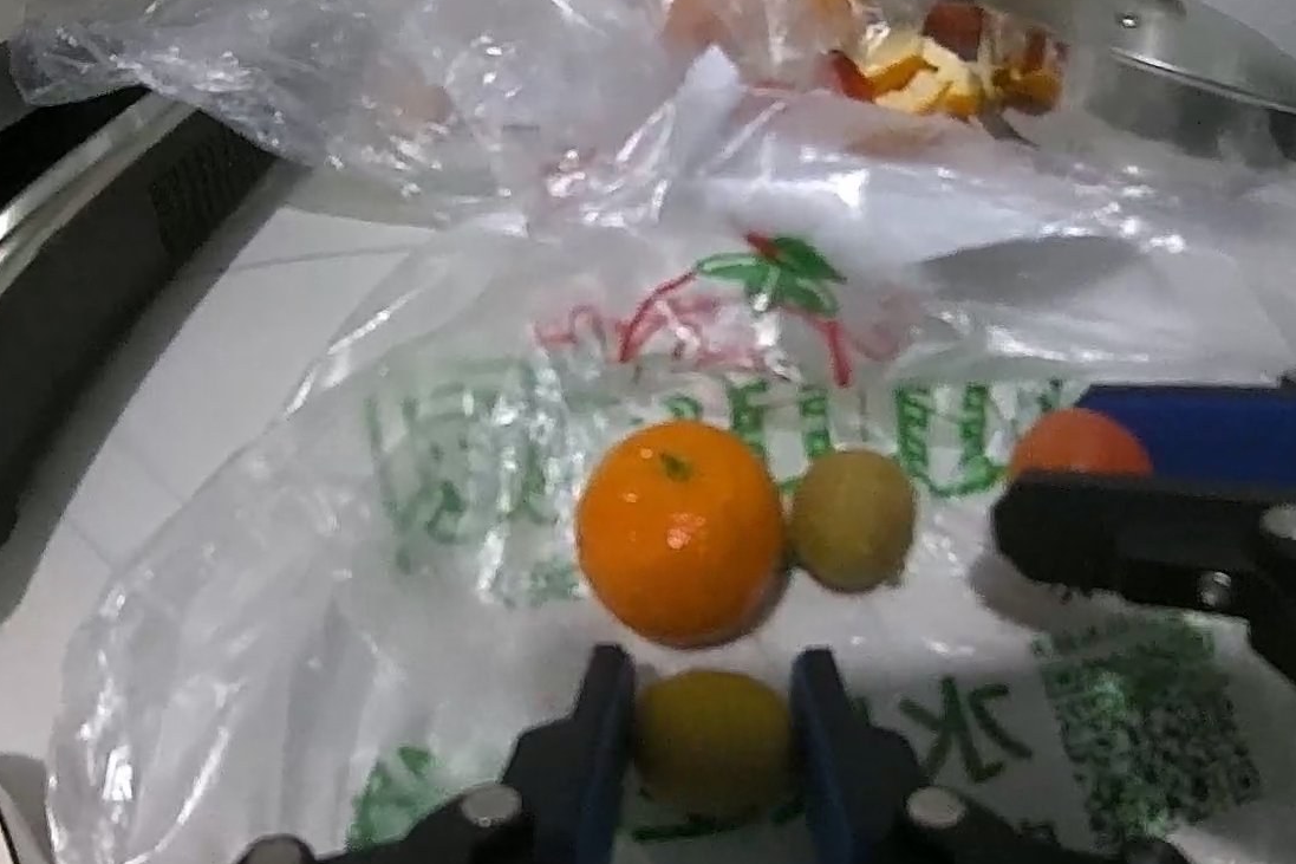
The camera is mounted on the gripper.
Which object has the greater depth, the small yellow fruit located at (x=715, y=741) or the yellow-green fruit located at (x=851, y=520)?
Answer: The yellow-green fruit.
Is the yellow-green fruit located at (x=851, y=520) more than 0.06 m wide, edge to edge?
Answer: No.
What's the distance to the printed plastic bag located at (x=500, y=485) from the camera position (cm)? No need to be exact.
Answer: Roughly 16 cm.
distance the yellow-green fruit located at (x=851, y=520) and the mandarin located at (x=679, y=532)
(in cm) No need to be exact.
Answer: Roughly 3 cm.
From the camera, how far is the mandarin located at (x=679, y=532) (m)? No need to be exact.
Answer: Roughly 0.12 m.
